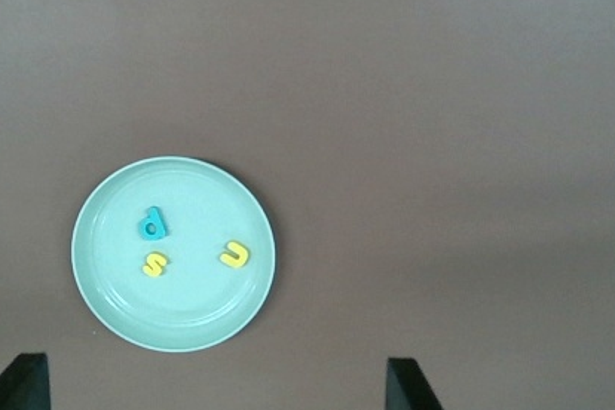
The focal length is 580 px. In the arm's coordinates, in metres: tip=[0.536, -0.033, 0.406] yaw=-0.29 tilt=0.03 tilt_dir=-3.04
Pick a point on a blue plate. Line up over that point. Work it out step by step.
Blue plate: at (173, 236)
Spot straight below the gripper: (259, 168)
Offset right in the image: about -0.087 m
Offset up in the image: about -0.069 m
Image right, in the arm's axes = (cos(yaw), sin(yaw)) = (cos(-0.29), sin(-0.29)) = (0.958, -0.286)
Image up, in the arm's axes = (-sin(yaw), cos(yaw)) = (0.286, 0.958)
Move = offset right * image right + offset up * image up = -0.087 * (0.958, -0.286) + (-0.069) * (0.286, 0.958) = (-0.103, -0.041) m
Target = tip + move = (0.536, -0.033) + (-0.103, -0.041) = (0.433, -0.074) m
Length of the move = sqrt((-0.103)^2 + (-0.041)^2) = 0.111 m
Lined up already (within 0.02 m)? 0.111 >= 0.02, so no
